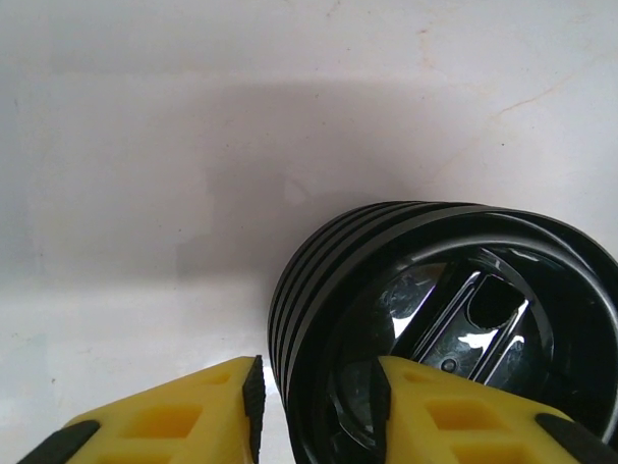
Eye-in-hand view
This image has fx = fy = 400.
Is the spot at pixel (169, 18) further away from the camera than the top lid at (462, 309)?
Yes
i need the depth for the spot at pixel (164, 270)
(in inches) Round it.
Estimated at 6in.
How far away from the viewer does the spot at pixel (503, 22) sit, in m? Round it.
Looks like 0.16m.
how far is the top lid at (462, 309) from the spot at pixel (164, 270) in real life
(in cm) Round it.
Just about 10cm.
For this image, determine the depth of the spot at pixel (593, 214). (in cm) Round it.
Around 17cm.
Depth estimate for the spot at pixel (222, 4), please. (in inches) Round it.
Approximately 5in.
